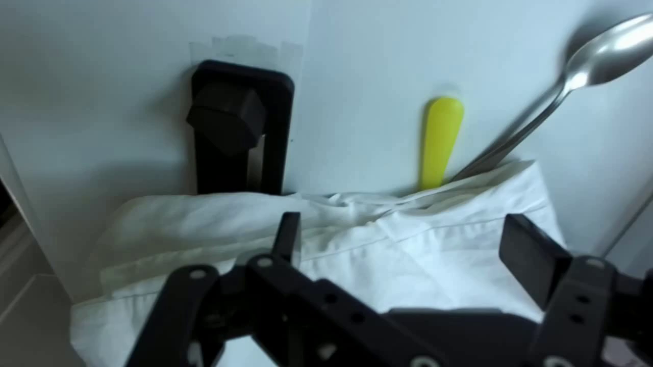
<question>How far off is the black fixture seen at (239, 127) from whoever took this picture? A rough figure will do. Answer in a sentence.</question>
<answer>The black fixture seen at (239, 127) appears at a camera distance of 0.20m.</answer>
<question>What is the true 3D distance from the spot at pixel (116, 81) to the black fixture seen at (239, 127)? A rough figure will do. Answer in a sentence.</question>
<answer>In the real scene, the spot at pixel (116, 81) and the black fixture seen at (239, 127) are separated by 0.10m, point to point.</answer>
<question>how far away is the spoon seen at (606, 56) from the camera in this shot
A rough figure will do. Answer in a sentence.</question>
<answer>The picture puts the spoon seen at (606, 56) at a depth of 0.21m.</answer>
